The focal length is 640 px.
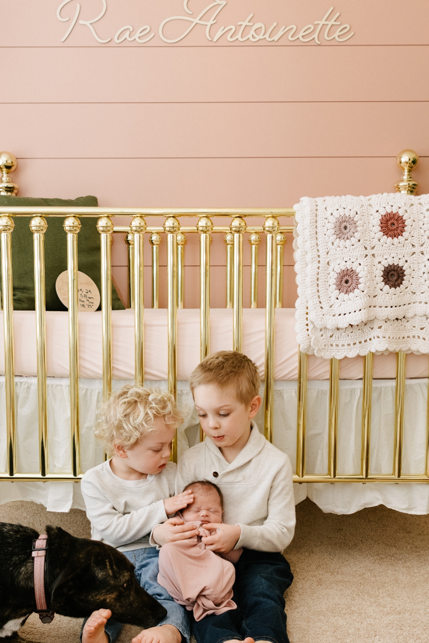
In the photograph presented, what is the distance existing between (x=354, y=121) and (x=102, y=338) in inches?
45.3

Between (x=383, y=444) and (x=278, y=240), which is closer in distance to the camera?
(x=383, y=444)

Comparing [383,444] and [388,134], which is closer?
[383,444]

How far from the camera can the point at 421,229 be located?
4.64ft

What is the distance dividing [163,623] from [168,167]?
4.48 feet

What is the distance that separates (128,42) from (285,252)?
0.85 m

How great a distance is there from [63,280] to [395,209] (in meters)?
0.97

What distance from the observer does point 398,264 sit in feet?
4.63

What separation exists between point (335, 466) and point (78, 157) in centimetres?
124

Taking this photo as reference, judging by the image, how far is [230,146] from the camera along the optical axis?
2.07 m

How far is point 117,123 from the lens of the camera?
2.04 meters

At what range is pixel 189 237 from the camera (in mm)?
2124

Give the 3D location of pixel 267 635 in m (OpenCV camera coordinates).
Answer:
(0.09, 0.54, 1.16)

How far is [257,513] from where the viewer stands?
1409 mm

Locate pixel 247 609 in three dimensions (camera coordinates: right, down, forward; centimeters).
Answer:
(6, 55, 126)

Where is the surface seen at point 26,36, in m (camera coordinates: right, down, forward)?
(-0.60, -0.91, 1.99)

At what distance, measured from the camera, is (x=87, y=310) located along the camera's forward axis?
193 centimetres

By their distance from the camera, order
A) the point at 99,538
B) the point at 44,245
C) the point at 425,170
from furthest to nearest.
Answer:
the point at 425,170 → the point at 44,245 → the point at 99,538

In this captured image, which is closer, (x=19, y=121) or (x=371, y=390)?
(x=371, y=390)

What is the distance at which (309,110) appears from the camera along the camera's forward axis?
2.06 m

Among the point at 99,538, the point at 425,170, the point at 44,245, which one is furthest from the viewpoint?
the point at 425,170

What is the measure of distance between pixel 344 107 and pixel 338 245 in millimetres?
849

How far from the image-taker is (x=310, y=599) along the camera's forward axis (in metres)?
1.41
